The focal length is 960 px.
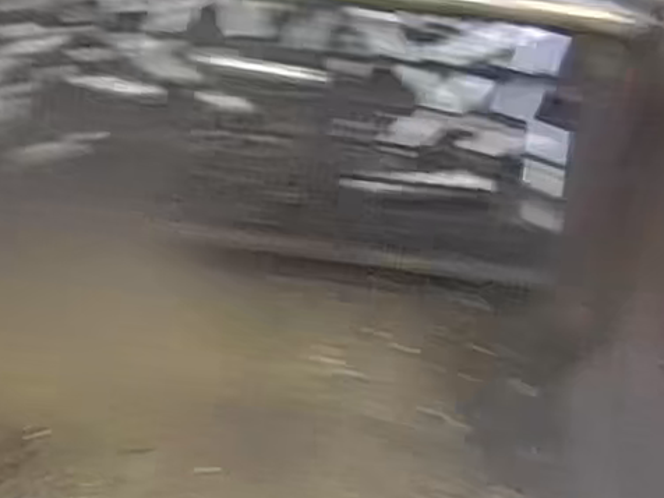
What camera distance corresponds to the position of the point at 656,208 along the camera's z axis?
131.0cm

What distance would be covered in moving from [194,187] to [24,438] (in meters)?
0.459

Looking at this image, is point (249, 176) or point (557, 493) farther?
point (249, 176)

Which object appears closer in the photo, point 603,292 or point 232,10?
point 603,292

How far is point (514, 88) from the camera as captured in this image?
4.889 feet

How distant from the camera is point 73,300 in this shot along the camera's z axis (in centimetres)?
146.1

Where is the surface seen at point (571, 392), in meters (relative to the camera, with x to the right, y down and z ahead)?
(0.355, 0.213, 1.402)

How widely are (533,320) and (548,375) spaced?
0.087 meters

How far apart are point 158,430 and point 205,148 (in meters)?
0.446

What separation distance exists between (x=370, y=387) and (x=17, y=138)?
2.176 feet

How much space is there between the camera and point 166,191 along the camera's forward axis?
1.517m

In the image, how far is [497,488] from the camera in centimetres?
144.2

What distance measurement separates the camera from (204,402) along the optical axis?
1458mm

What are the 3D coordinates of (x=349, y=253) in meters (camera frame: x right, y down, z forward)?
(0.029, 0.008, 1.543)

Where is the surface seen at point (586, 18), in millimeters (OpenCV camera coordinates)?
(273, -245, 1043)

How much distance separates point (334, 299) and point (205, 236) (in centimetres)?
22.6

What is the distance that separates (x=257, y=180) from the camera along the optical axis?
154.6 cm

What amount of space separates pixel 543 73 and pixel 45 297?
82.2 cm

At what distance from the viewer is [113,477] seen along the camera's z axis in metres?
1.440

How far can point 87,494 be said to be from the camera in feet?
4.694
